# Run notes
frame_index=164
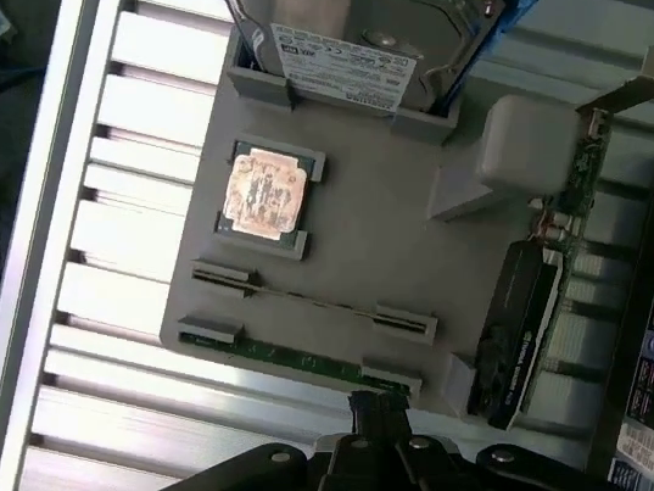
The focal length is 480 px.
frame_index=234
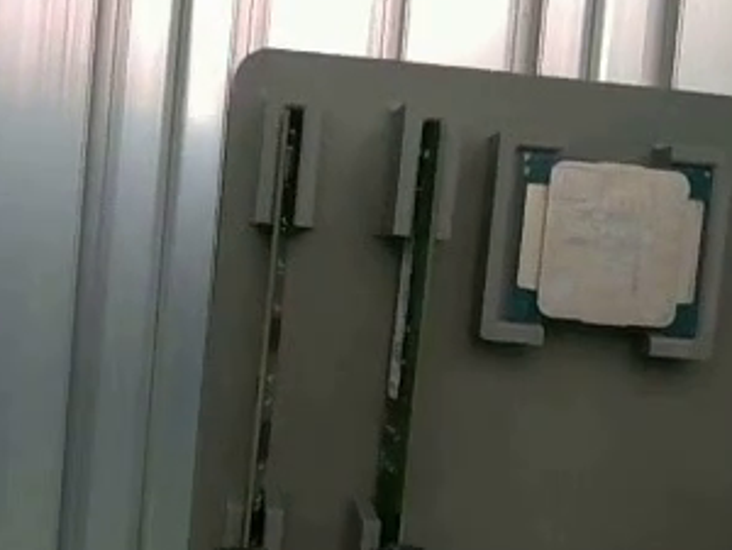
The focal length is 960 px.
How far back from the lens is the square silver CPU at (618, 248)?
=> Roughly 26.7 centimeters.
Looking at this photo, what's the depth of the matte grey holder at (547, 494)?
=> Roughly 28.0 centimeters.
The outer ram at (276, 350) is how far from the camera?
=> Roughly 26.9 centimeters.
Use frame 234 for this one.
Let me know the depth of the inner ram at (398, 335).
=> Roughly 26.4 centimeters.
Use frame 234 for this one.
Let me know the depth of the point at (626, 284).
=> Roughly 26.8 centimeters.
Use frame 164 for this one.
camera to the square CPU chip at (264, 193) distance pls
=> Roughly 27.9 centimeters.
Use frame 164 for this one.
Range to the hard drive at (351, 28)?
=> Roughly 18.4 centimeters.
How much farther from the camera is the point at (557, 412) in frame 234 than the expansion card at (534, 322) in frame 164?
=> 6.3 centimeters.
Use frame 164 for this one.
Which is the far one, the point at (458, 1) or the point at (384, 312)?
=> The point at (384, 312).
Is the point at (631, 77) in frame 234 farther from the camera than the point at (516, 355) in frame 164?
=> Yep.
